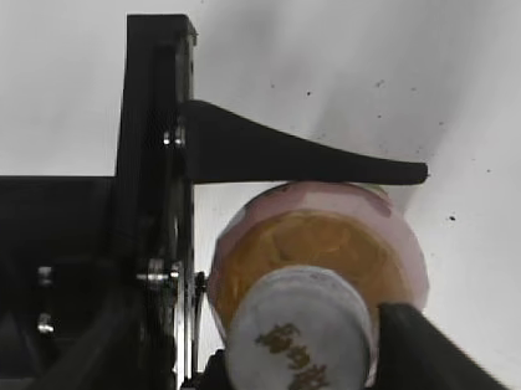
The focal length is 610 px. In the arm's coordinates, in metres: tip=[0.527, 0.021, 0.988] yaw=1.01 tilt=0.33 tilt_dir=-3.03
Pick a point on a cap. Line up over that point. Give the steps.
Cap: at (301, 345)
Where the gripper would land: (259, 352)
Offset right in the image: about 0.009 m
Offset up in the image: about 0.003 m
Image right, in the arm's axes = (cos(yaw), sin(yaw)) = (cos(1.01), sin(1.01)) = (0.532, 0.847)
Image up, in the arm's axes = (-sin(yaw), cos(yaw)) = (-0.847, 0.532)
Move = offset right * image right + offset up * image up = 0.009 * (0.532, 0.847) + 0.003 * (-0.847, 0.532) = (0.002, 0.009) m
New position = tip + move = (0.527, 0.021) + (0.002, 0.009) = (0.529, 0.030) m
Distance to move = sqrt(0.002^2 + 0.009^2) = 0.009 m
Lined up to begin with (within 0.02 m)? 0.009 < 0.02, so yes
